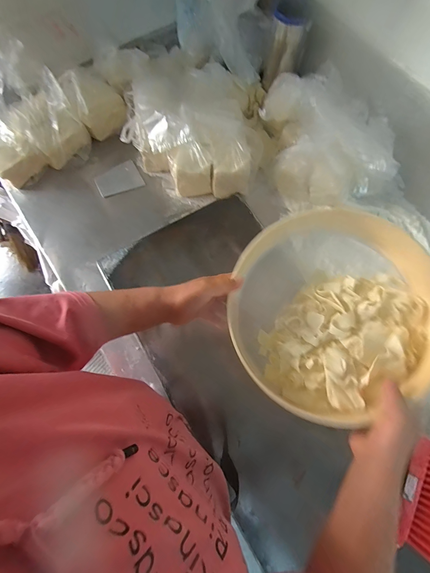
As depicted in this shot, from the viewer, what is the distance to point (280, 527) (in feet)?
1.553

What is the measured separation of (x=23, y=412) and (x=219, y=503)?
27.0cm

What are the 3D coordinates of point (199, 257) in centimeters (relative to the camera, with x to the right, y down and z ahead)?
(-3.4, -6.4, 62.7)

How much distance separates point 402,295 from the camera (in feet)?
1.414

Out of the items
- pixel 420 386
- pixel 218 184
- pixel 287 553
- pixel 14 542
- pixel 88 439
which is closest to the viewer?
pixel 14 542

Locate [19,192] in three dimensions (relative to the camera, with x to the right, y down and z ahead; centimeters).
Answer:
(-46.7, -22.4, 68.5)

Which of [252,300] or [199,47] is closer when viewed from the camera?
[252,300]

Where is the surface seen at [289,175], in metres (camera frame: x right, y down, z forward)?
(0.166, -0.248, 0.639)

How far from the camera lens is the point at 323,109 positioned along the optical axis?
1.890 ft

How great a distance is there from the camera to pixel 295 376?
1.395 ft

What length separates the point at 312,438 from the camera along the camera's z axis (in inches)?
21.05

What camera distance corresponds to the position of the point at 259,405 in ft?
1.903

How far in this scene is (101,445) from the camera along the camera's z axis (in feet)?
0.755

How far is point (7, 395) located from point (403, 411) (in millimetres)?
416

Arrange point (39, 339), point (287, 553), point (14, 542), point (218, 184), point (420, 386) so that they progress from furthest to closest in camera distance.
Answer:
point (218, 184)
point (287, 553)
point (420, 386)
point (39, 339)
point (14, 542)

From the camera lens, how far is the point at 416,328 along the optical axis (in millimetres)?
427

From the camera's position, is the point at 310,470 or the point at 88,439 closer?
the point at 88,439

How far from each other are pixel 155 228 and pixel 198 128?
9.14 inches

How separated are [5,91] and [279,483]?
0.978m

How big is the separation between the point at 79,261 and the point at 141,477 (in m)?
0.504

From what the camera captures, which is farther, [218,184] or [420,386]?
[218,184]

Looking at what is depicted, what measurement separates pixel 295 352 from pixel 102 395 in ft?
0.892

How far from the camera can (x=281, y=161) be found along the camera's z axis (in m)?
0.636
